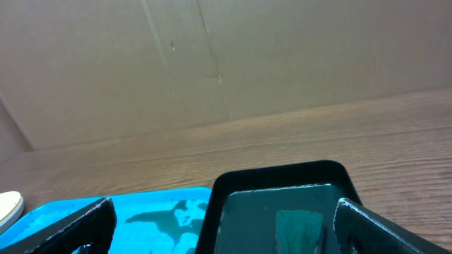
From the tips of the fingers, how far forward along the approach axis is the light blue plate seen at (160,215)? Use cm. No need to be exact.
21 centimeters along the approach axis.
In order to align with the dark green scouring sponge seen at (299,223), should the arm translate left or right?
That's right.
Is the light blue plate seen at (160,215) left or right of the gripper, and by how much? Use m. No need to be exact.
Looks like 0.10 meters to the left.
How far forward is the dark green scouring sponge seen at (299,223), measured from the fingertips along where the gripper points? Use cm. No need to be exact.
I'd say 12 centimeters.
